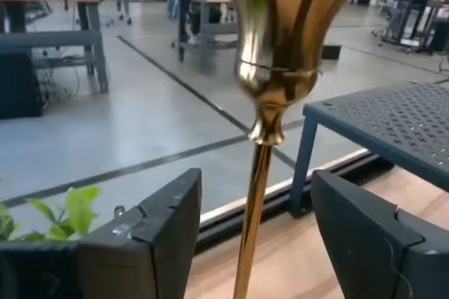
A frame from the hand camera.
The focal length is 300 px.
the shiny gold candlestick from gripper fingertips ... 6 cm.
